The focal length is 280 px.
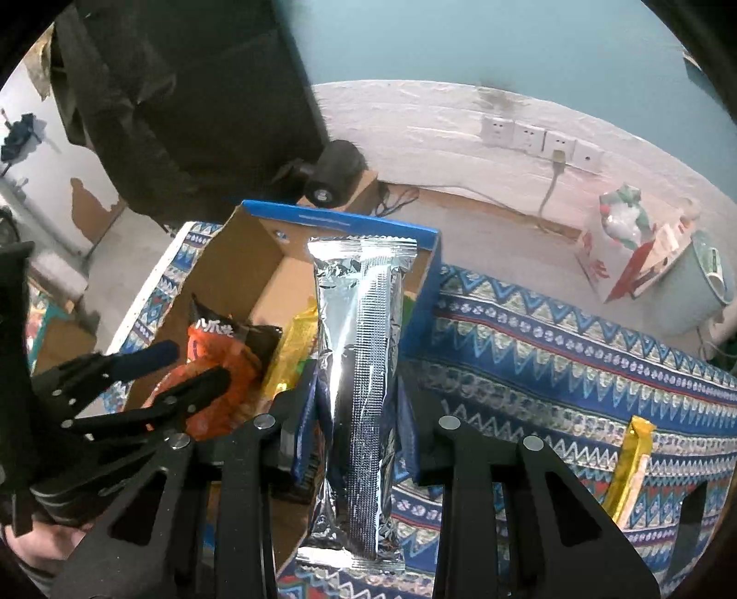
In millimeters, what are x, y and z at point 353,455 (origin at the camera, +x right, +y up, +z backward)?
(-1, -57, -92)

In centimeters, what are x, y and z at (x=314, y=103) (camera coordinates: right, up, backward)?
(-13.2, 60.6, -73.2)

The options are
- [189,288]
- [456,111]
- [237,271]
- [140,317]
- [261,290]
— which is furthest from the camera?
[456,111]

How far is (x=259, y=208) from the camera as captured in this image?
0.959ft

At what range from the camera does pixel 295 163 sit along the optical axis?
30.14 inches

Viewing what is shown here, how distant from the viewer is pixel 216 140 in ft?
1.726

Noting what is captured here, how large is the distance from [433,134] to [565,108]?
1.267 ft

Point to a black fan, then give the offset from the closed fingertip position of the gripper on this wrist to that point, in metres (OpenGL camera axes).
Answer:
[332,175], offset (-0.071, 0.390, -0.638)

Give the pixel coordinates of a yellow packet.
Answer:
[631,466]

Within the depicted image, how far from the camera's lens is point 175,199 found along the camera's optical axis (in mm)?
585

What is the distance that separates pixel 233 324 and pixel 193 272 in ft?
0.274

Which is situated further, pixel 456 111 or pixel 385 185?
pixel 385 185

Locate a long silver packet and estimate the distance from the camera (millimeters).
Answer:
(362,369), 102 millimeters

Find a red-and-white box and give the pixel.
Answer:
[622, 258]

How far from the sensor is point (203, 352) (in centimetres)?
21.2

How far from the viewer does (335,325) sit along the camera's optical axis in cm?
10.9

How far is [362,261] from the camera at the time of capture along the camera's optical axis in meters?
0.117

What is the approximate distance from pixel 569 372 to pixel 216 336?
1.145 ft

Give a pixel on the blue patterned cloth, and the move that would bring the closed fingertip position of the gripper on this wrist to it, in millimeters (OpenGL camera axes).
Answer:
(576,350), offset (236, -20, -106)

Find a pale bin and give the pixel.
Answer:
(700, 286)

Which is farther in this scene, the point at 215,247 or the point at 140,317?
the point at 140,317

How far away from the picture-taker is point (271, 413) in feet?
0.275

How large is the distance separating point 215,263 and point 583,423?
0.441 m
